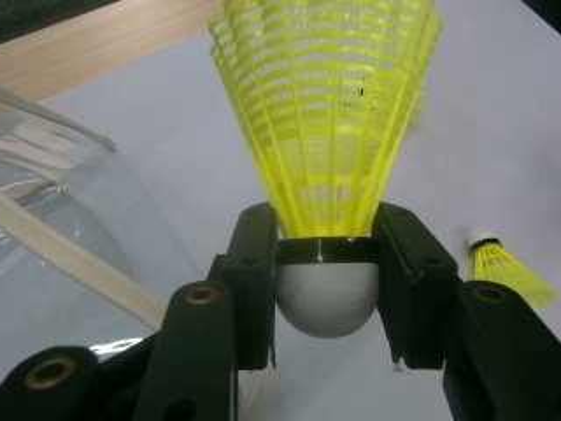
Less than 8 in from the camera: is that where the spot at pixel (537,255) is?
nope
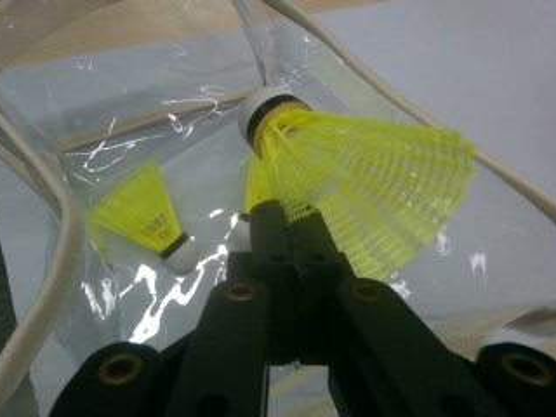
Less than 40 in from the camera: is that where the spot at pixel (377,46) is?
yep
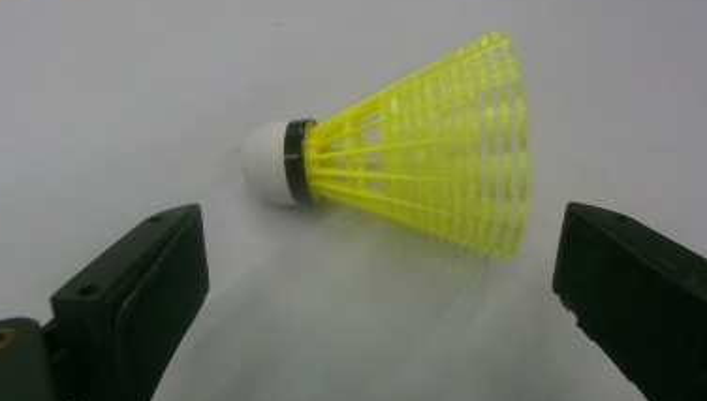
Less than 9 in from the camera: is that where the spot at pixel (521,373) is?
yep
